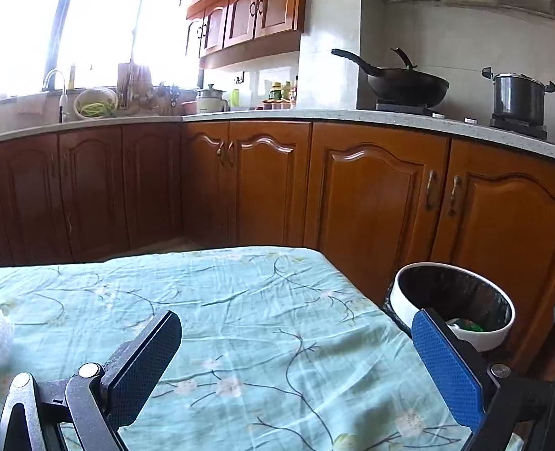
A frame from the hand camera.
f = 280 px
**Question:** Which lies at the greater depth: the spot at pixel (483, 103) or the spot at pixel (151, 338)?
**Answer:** the spot at pixel (483, 103)

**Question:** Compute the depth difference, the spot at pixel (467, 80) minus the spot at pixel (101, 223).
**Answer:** about -0.358 meters

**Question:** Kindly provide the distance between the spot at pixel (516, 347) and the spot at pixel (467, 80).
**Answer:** about 1.040 meters

